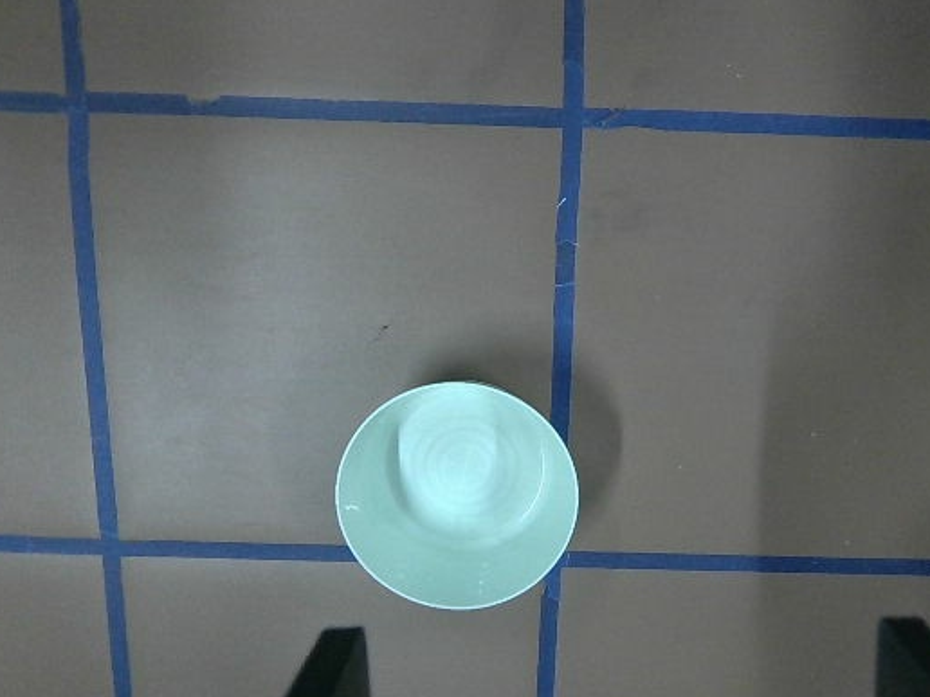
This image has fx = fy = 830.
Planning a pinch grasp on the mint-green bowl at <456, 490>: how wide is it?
12.0 cm

